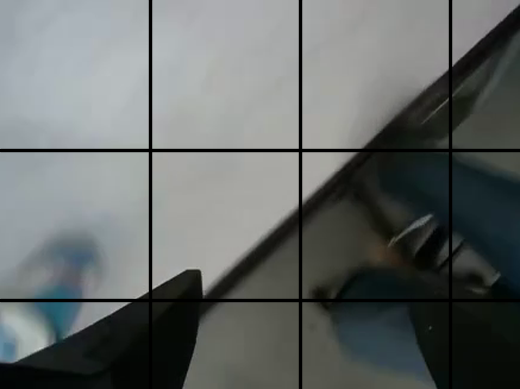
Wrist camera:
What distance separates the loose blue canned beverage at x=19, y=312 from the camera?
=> Approximately 21.9cm.
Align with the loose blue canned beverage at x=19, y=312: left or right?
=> Easy: left.
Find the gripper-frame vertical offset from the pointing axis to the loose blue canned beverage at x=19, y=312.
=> Go 7.0cm down.
